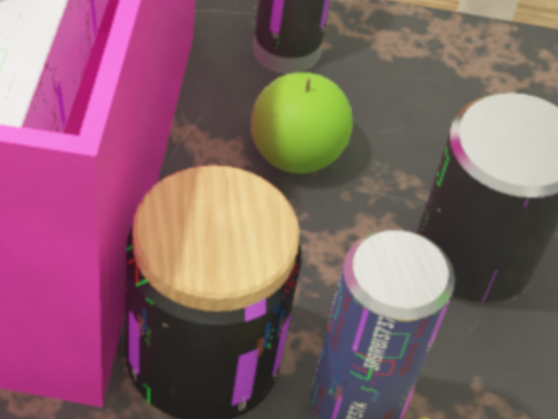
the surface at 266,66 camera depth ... 868 mm
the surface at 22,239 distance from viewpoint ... 576 mm
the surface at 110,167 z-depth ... 570 mm
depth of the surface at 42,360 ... 662 mm
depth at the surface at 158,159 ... 783 mm
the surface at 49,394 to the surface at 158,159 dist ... 173 mm
